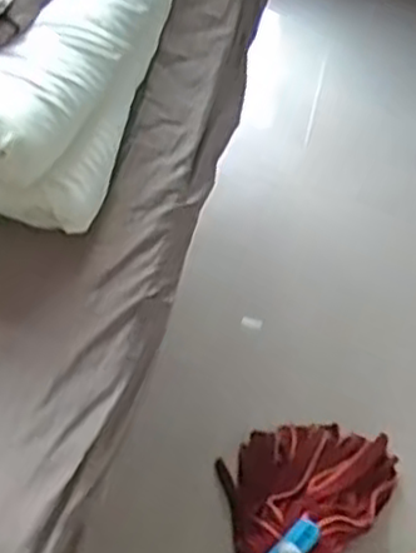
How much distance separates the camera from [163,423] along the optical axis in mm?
1886

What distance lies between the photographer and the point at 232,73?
1376mm

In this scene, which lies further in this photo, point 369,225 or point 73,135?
point 369,225

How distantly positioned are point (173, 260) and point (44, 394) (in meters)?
0.268

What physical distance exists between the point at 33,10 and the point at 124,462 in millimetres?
1011

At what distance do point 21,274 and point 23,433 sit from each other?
0.210 meters

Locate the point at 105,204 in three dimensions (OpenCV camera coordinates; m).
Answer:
(-0.137, -0.098, 1.129)

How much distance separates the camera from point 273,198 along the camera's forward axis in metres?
1.842

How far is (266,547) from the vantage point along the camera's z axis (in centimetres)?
134.0

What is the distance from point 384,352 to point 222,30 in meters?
0.928

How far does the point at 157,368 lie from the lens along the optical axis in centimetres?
190.0

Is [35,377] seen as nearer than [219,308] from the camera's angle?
Yes

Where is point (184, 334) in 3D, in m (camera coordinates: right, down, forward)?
(-0.052, 0.126, 1.907)

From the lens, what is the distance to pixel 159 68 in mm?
1308

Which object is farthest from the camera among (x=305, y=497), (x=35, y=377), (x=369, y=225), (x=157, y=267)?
(x=369, y=225)

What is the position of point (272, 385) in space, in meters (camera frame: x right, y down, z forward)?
(0.146, 0.243, 1.948)

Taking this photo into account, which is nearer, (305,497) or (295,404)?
(305,497)

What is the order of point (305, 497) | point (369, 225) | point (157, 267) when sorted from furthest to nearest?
1. point (369, 225)
2. point (305, 497)
3. point (157, 267)

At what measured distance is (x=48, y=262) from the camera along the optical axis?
3.599 ft

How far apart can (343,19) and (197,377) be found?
0.894m

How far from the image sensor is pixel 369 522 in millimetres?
1401

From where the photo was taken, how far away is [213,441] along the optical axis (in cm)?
190.2

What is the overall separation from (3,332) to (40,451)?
15.2 cm
